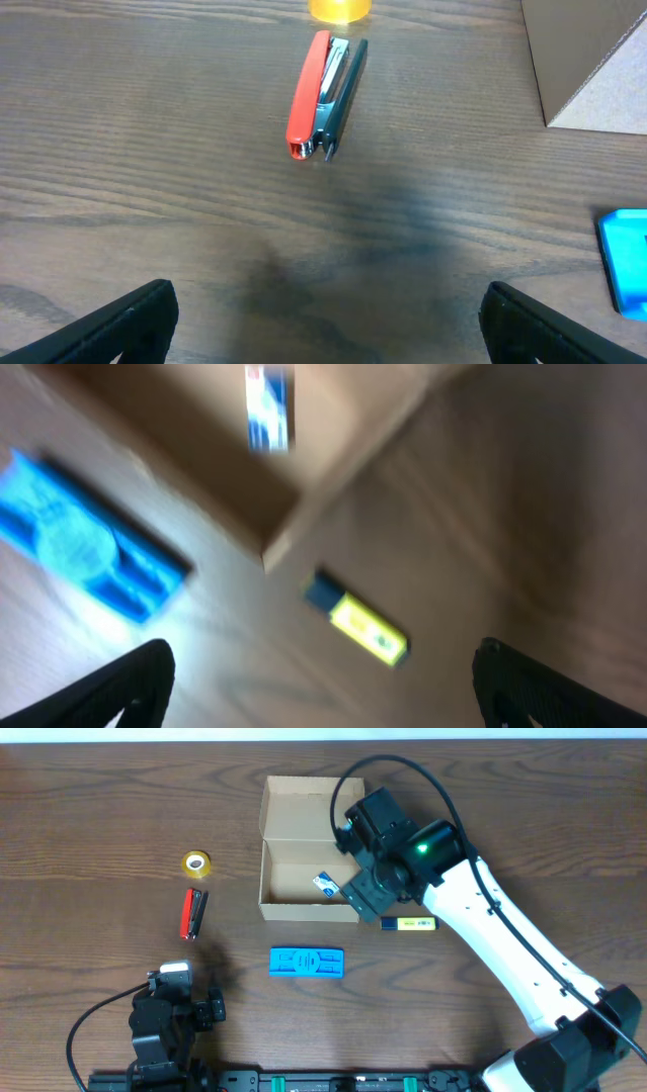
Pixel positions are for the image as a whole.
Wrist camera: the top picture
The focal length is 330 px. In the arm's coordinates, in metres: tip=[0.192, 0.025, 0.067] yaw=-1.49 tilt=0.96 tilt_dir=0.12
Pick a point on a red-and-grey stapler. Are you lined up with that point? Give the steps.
Red-and-grey stapler: at (324, 96)
Where the gripper would land, going straight down: (331, 326)
Gap right in the picture ≈ -0.004 m
Gap up in the picture ≈ 0.133 m
Picture right, in the arm's axes = (cos(yaw), sin(yaw)) = (cos(-1.49), sin(-1.49)) = (0.081, -0.997)
Picture up, in the arm's axes = (-sin(yaw), cos(yaw)) = (0.997, 0.081)
Move = gap right × picture right + gap up × picture up = -0.004 × (0.081, -0.997) + 0.133 × (0.997, 0.081) = (0.132, 0.015) m
New position = tip + move = (0.192, 0.025) + (0.132, 0.015) = (0.324, 0.040) m
Distance to move = √(0.132² + 0.015²) = 0.133 m
Lined up (within 0.02 m)? 0.133 ≥ 0.02, so no
